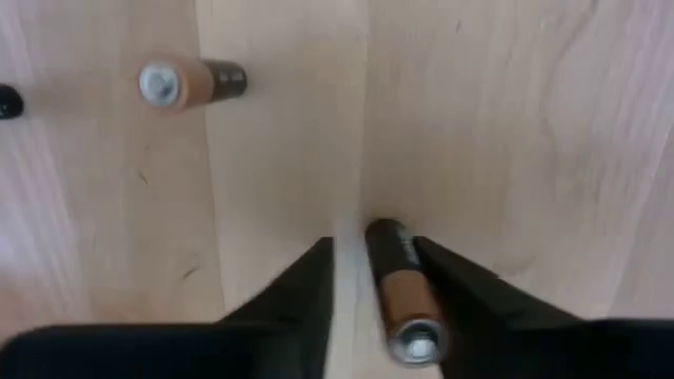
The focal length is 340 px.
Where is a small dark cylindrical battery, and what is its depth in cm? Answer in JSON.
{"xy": [417, 333], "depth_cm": 6.5}
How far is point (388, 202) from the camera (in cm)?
10.7
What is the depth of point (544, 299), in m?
0.118
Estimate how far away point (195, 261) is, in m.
0.114
